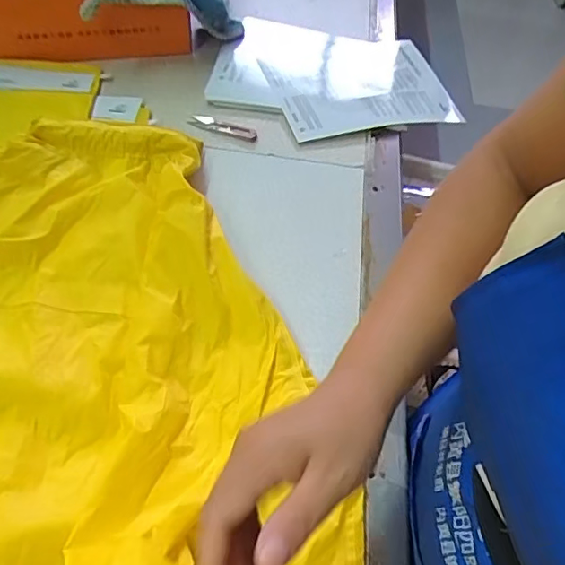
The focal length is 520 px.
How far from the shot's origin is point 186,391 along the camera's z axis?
0.49 meters

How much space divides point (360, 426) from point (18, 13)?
716mm

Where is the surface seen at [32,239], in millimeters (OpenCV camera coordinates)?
(-266, -46, 552)

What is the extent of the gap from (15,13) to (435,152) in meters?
1.76

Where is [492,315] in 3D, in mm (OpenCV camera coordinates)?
(98, 15, 242)

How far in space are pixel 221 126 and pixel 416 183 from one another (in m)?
0.91

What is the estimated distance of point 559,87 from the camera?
0.34m

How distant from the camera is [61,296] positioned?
53.3cm

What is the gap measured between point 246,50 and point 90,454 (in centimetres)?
74.0

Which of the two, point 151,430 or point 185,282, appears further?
point 185,282

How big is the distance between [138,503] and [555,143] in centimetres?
40.0

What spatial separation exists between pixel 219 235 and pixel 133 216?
0.10 metres

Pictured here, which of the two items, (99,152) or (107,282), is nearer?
(107,282)

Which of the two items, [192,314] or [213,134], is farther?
[213,134]

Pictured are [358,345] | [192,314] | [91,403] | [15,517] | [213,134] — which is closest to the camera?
[358,345]

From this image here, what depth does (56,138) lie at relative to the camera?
62.6cm

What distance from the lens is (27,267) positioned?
1.815 feet

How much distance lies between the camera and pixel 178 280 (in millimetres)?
539

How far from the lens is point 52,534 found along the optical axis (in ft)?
1.30

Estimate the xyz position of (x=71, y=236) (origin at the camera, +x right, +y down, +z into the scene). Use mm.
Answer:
(-230, -50, 564)

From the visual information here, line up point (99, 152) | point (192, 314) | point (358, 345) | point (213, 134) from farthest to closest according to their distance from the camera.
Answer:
point (213, 134) → point (99, 152) → point (192, 314) → point (358, 345)

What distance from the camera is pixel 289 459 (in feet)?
0.86

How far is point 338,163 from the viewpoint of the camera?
0.73 meters
